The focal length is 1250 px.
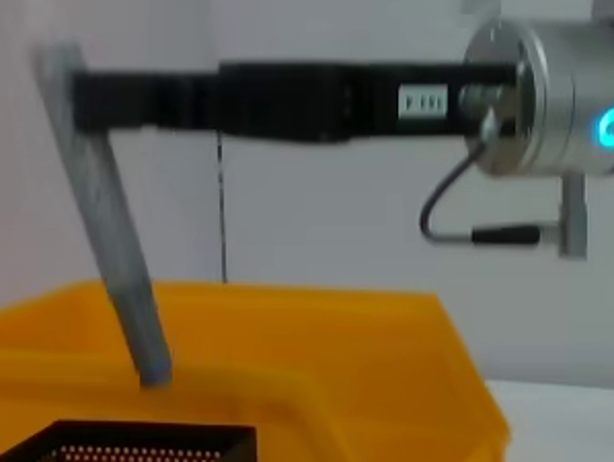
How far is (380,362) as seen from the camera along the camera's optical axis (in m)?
0.555

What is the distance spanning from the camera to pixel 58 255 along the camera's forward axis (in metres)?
0.750

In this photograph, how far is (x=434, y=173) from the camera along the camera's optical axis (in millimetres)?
860

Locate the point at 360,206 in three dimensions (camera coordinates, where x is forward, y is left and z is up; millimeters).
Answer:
(884, -38, 17)

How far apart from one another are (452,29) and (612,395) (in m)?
0.266

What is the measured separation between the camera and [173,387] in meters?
0.454

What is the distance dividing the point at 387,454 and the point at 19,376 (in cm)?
16.4

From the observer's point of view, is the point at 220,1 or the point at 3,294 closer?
the point at 3,294

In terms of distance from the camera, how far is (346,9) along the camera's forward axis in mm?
865

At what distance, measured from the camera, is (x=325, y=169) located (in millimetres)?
889

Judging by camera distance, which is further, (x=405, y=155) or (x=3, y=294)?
(x=405, y=155)

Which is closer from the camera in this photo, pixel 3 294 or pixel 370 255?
pixel 3 294

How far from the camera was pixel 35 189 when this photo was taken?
0.728 metres

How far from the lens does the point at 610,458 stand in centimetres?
69.0

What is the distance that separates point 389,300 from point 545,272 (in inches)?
12.39

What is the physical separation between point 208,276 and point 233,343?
0.327m

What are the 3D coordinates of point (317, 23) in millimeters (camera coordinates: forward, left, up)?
(875, -7, 146)

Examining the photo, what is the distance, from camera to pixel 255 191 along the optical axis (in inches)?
35.89

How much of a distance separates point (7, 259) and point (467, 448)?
0.976ft

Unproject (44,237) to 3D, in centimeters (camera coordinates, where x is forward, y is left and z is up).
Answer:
(73.7, 15.0, -0.3)
